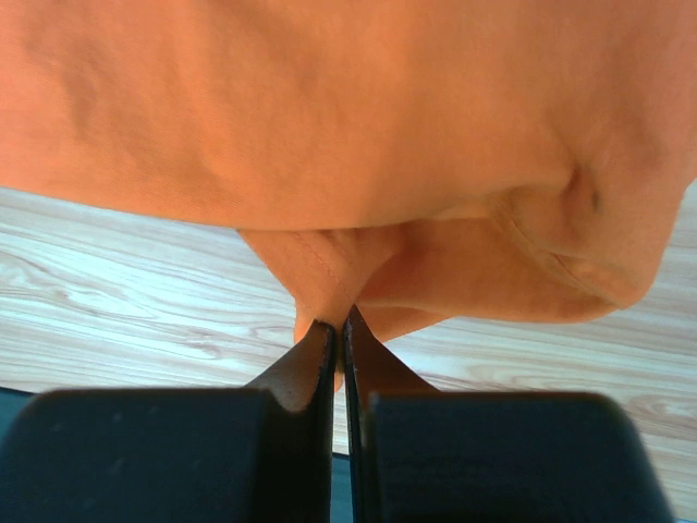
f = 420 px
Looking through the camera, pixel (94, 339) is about 207mm away.
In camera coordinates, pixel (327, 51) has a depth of 133mm.
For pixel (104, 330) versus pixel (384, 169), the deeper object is pixel (104, 330).
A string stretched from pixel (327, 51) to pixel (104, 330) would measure 165mm.
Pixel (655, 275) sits 149mm from the camera.
